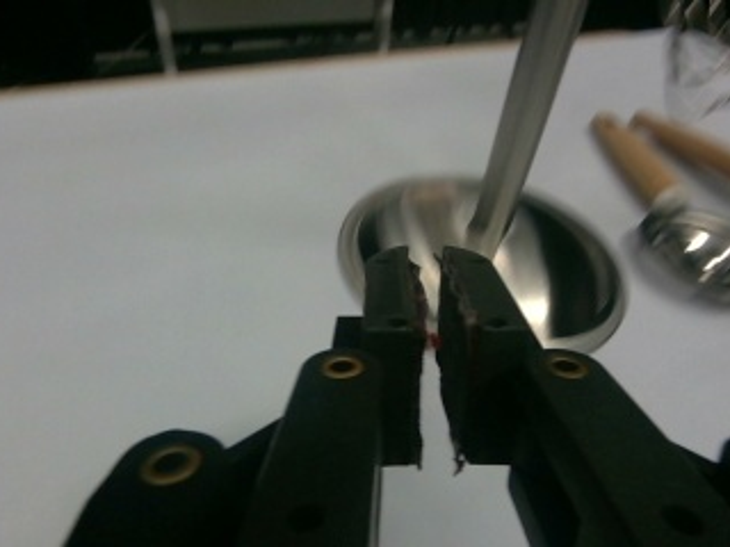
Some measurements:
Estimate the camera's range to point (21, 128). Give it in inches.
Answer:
It's roughly 12.3 in from the lens.
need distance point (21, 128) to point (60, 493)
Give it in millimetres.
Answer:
Approximately 253 mm.
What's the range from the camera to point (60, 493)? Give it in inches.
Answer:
6.2 in, roughly.
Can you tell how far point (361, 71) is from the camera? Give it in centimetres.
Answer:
Roughly 42.5 cm from the viewpoint.
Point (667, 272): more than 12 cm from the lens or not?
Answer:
yes
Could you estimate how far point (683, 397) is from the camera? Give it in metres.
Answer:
0.202 m.
